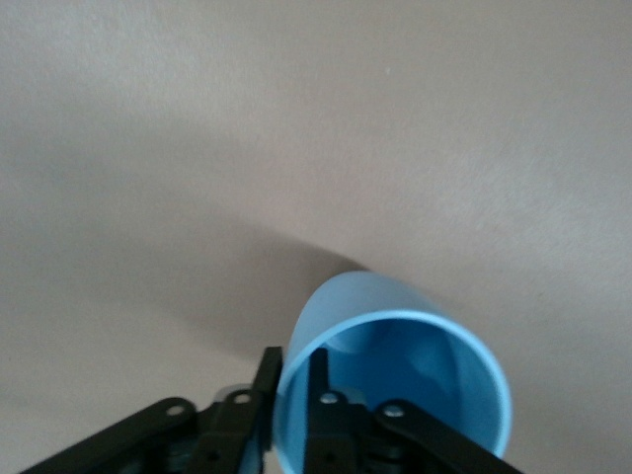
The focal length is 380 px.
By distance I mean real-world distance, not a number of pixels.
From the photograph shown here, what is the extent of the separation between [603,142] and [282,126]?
0.566 feet

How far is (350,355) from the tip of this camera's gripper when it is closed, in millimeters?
63

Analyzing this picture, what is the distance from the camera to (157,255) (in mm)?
218

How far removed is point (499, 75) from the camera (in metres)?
0.199

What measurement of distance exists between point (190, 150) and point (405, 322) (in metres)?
0.151

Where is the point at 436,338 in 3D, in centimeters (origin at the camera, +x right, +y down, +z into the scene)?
(5.8, 4.8, 18.8)

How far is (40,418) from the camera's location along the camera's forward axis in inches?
9.32

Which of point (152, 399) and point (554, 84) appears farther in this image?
point (152, 399)

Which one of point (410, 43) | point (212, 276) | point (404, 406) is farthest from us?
point (212, 276)

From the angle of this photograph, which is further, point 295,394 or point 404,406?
point 295,394

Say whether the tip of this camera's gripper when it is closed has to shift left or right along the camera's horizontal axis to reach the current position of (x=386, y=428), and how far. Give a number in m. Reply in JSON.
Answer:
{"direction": "right", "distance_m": 0.029}

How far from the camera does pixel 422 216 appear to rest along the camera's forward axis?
0.212 m

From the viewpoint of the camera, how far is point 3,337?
0.229 m

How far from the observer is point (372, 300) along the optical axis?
13.9cm

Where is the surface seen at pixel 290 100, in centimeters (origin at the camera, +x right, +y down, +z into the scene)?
(-1.5, -7.5, 20.3)

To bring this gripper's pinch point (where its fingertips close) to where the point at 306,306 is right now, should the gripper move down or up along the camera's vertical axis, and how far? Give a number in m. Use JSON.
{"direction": "up", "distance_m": 0.027}

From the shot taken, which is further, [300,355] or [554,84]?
[554,84]

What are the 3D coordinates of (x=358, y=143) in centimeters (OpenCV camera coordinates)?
(2.1, -5.3, 20.6)

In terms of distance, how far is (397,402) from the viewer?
0.113 m

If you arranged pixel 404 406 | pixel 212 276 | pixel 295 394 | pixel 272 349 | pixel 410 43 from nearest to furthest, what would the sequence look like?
pixel 404 406 → pixel 295 394 → pixel 272 349 → pixel 410 43 → pixel 212 276

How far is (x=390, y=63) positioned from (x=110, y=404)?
10.15 inches

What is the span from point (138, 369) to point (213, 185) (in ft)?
0.399

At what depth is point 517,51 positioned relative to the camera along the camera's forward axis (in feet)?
0.647

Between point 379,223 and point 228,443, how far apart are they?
146 millimetres

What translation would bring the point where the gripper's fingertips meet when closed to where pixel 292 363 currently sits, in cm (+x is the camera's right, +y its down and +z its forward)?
(0.2, -2.6, -5.0)

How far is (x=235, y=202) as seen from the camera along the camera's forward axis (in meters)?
0.213

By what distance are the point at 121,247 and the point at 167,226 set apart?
0.030 m
